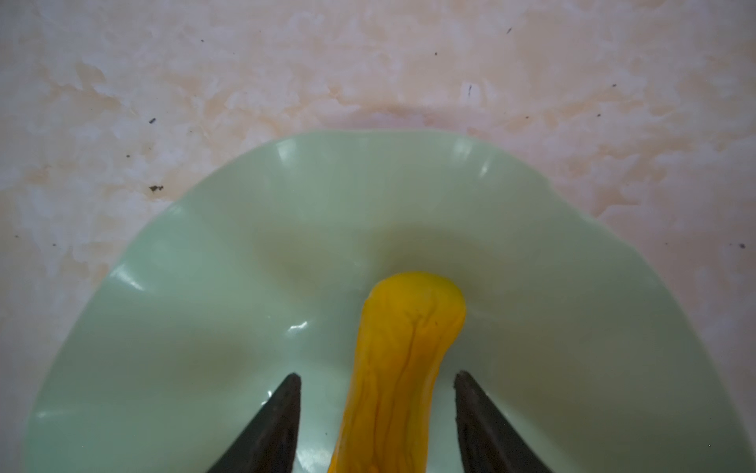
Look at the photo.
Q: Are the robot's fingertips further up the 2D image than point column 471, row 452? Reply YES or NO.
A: YES
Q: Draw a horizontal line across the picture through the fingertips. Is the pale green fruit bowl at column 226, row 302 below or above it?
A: above
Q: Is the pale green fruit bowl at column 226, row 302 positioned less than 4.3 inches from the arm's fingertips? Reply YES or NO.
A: YES
